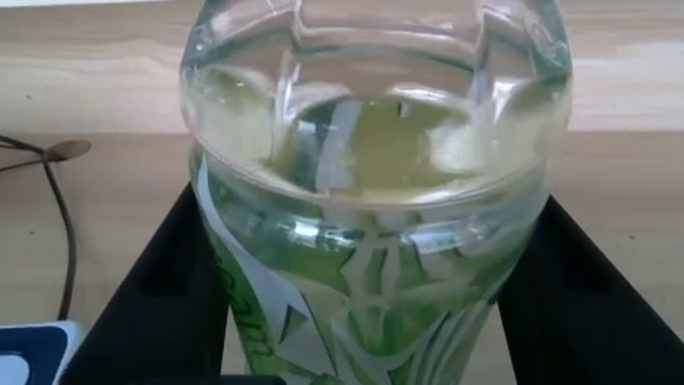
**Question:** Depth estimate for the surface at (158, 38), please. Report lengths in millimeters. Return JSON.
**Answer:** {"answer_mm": 446}

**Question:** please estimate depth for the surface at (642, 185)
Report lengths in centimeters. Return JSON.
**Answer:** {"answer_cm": 39.7}

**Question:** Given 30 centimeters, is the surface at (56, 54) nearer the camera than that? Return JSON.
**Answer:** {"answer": false}

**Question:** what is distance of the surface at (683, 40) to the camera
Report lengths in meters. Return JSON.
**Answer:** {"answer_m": 0.416}

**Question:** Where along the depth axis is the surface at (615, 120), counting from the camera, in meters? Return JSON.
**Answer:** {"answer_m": 0.466}

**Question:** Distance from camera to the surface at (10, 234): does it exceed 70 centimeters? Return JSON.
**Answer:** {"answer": false}

